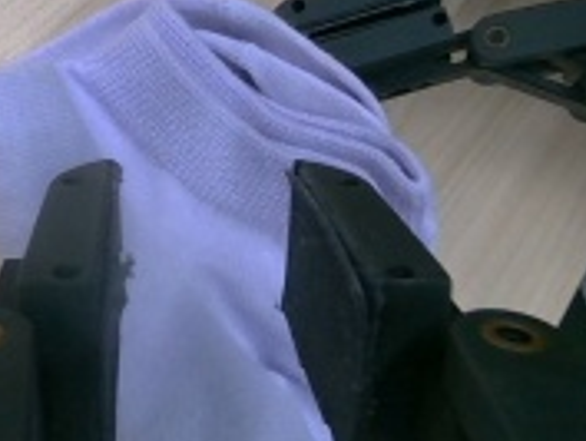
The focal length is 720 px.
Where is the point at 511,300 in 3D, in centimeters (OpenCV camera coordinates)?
(5.8, 2.2, 21.8)

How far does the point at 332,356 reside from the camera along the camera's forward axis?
0.08 metres

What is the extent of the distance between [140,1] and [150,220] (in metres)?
0.05

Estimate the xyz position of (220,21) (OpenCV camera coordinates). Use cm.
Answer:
(-1.4, -3.7, 13.4)

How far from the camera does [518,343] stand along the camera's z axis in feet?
0.24

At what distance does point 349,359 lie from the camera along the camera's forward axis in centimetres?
7.8

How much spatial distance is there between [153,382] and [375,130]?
58 mm

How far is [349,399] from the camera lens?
7.8cm

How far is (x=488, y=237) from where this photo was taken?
0.22m

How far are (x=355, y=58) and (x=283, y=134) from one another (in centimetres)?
3.5

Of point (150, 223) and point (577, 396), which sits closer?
point (577, 396)

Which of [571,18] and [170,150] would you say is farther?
[571,18]

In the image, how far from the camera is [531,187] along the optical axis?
0.23 meters

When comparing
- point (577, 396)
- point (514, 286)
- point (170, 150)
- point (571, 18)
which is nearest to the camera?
point (577, 396)

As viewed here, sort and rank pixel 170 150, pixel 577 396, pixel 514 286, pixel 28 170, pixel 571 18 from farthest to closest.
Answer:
pixel 514 286
pixel 571 18
pixel 170 150
pixel 28 170
pixel 577 396

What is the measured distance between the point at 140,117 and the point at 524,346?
7.9 centimetres

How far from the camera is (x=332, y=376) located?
83 millimetres

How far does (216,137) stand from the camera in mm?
129

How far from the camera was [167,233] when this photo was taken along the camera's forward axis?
12.3 cm

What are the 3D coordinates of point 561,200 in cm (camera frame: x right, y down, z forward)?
(7.8, -0.7, 23.6)

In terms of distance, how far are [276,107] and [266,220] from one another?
0.81 inches

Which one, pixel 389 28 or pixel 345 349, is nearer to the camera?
pixel 345 349

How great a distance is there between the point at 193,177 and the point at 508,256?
0.387 feet
